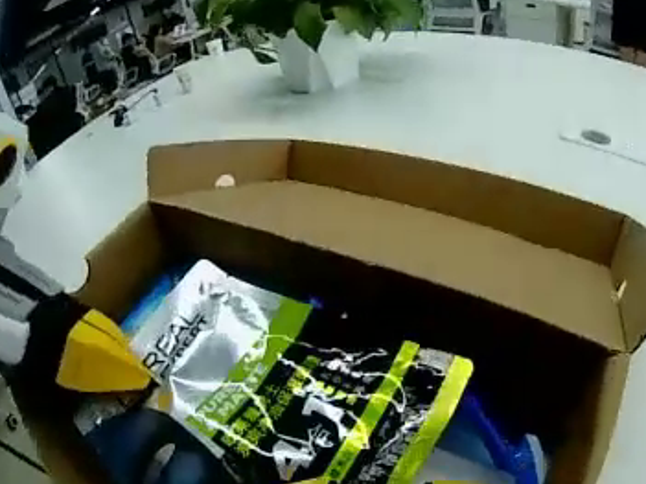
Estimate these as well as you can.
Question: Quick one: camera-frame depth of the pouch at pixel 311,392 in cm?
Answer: 14.1

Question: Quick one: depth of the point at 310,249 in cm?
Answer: 17.6

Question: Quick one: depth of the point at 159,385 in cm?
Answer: 16.6

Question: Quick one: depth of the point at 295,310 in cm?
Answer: 17.7

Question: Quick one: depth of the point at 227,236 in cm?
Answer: 21.9

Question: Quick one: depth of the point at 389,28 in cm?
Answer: 61.2

